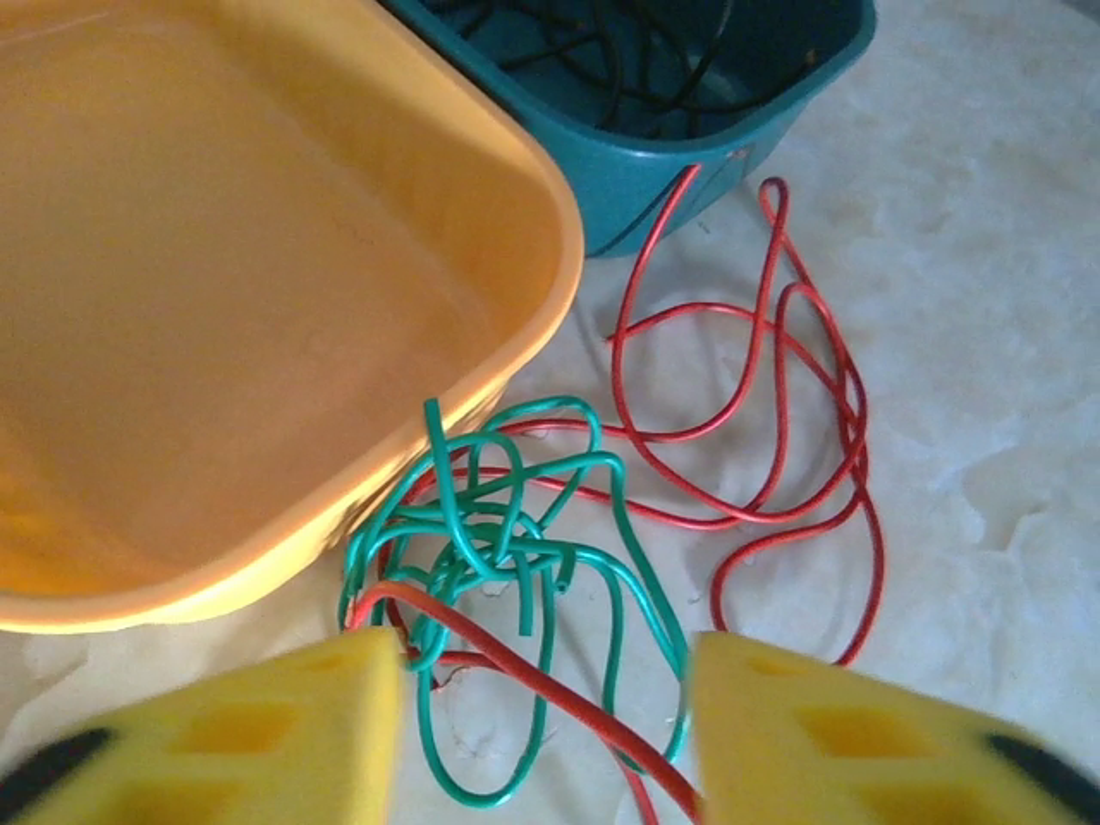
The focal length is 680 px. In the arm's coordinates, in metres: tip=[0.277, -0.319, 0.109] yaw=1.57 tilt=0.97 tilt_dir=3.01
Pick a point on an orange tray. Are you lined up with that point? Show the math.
Orange tray: pixel (258, 258)
Going straight down, the gripper lands at: (472, 722)
Gap right in the image ≈ -0.079 m
Gap up in the image ≈ 0.136 m
Image right, in the arm's axes = (cos(yaw), sin(yaw)) = (cos(1.57), sin(1.57)) = (0.001, 1.000)
Image up, in the arm's axes = (-sin(yaw), cos(yaw)) = (-1.000, 0.001)
Move = gap right · image right + gap up · image up = -0.079 · (0.001, 1.000) + 0.136 · (-1.000, 0.001) = (-0.136, -0.079) m
Goal = tip + move = (0.277, -0.319) + (-0.136, -0.079) = (0.141, -0.398) m
Distance to move = √((-0.136)² + (-0.079)²) = 0.157 m
Lined up (within 0.02 m)? 0.157 ≥ 0.02, so no
